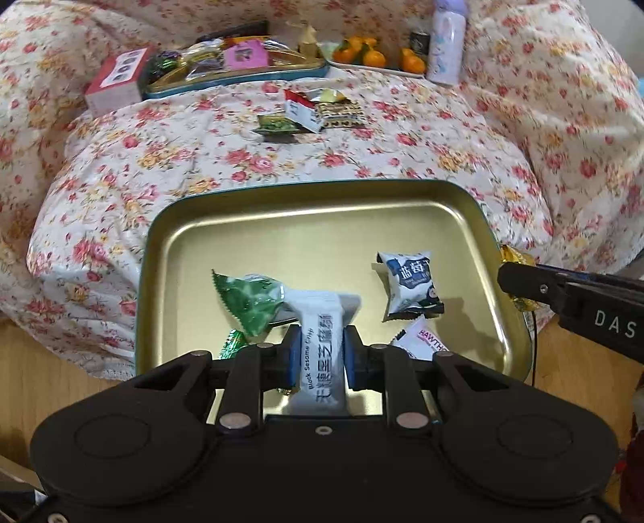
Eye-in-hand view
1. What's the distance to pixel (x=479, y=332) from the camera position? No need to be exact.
About 10in from the camera.
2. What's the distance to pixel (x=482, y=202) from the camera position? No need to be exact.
About 13in from the camera.
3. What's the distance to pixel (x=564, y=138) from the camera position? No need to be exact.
About 11in from the camera.
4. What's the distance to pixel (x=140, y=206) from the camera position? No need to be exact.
About 11in from the camera.
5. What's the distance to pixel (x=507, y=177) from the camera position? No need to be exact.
About 14in from the camera.
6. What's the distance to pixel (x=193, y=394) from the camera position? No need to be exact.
About 3in from the camera.
